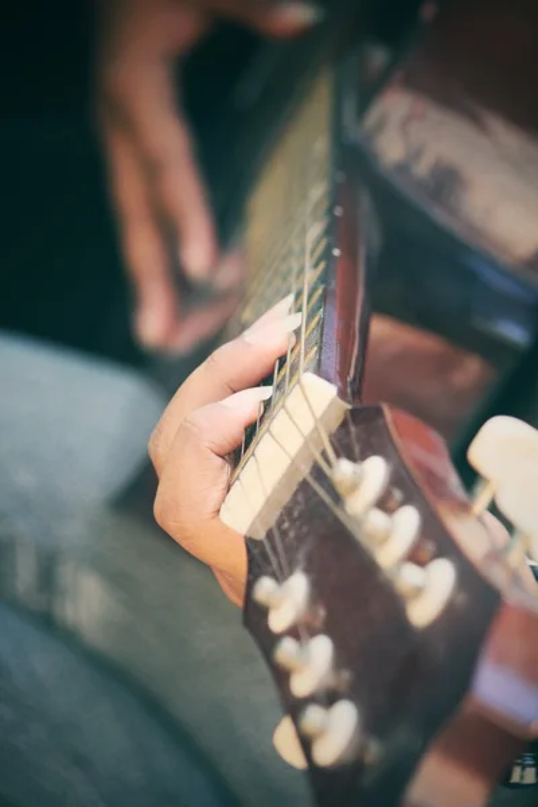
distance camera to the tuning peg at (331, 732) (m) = 0.277
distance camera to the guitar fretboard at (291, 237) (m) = 0.432
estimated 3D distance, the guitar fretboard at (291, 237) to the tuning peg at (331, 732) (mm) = 214
